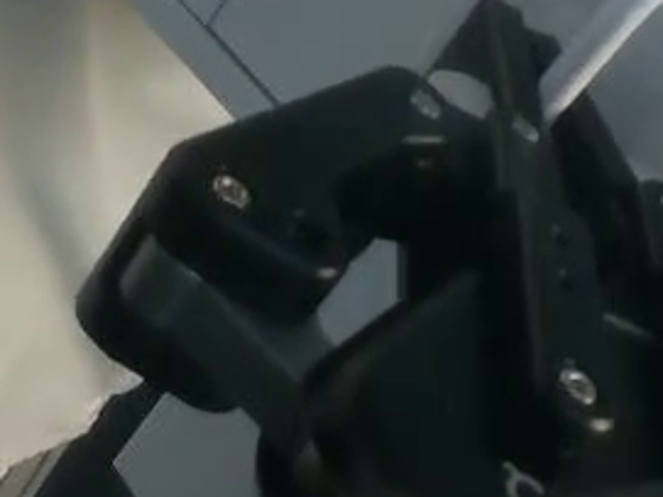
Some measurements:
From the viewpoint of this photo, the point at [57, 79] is 67.1 cm away.
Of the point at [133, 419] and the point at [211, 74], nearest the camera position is the point at [211, 74].
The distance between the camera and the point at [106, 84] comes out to 70.3 cm.
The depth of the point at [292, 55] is 51.1 cm.
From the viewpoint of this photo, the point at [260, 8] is 51.6 cm away.
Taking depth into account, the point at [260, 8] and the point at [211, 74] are 3.4 cm apart.
